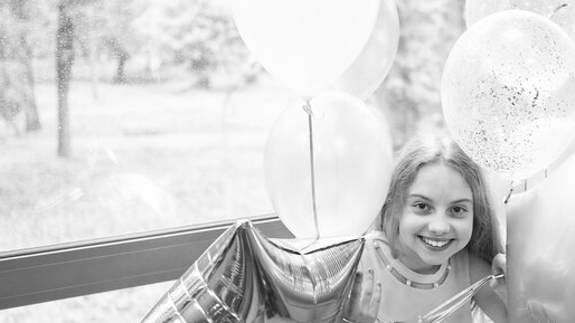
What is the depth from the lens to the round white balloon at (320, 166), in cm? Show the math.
Edge pixels: (326, 92), (326, 238)
Real size parallel to the image plane: about 21.7 cm
Size in the image = 238 - 92 = 146 px
Focal length: about 710 px
Distance from the camera = focal length * real size / size in the image = 710 * 21.7 / 146 = 105.5 cm
